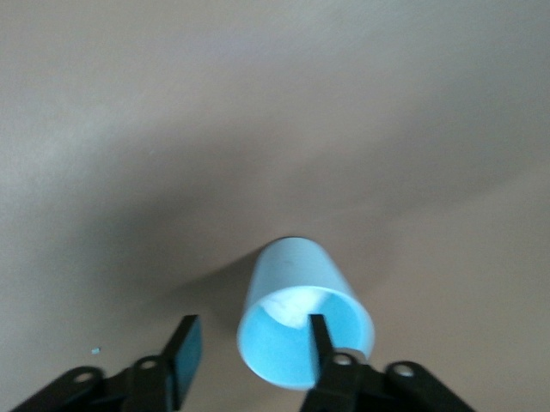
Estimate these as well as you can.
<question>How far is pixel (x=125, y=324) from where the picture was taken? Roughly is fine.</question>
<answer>The distance from the camera to pixel (x=125, y=324) is 0.27 metres.</answer>
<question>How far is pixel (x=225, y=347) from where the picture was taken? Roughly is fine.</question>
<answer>The distance from the camera to pixel (x=225, y=347) is 0.28 metres.</answer>
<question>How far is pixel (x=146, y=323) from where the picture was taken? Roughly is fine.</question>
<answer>The distance from the camera to pixel (x=146, y=323) is 0.27 metres.</answer>
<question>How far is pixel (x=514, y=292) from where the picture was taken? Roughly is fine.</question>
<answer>The distance from the camera to pixel (x=514, y=292) is 0.28 metres.</answer>
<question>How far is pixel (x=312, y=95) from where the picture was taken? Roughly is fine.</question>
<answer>The distance from the camera to pixel (x=312, y=95) is 0.22 metres.</answer>
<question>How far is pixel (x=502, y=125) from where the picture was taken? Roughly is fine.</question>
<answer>The distance from the camera to pixel (x=502, y=125) is 0.23 metres.</answer>
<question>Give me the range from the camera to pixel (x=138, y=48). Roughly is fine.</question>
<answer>Looking through the camera, pixel (x=138, y=48) is about 0.20 metres away.</answer>
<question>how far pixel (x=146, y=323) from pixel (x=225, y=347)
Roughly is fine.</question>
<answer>The real-world distance between pixel (x=146, y=323) and pixel (x=225, y=347) is approximately 0.07 metres.</answer>
